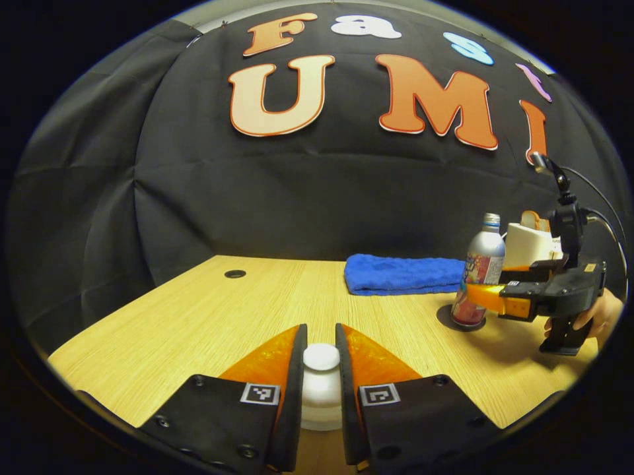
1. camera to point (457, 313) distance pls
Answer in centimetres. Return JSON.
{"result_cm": 27.1}
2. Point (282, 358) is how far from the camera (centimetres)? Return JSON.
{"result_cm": 9.6}
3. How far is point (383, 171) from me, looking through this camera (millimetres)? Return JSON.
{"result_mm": 502}
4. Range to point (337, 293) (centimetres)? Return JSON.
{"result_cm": 42.7}
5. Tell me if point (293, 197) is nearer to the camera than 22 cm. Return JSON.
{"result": false}
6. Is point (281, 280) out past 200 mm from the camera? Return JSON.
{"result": true}
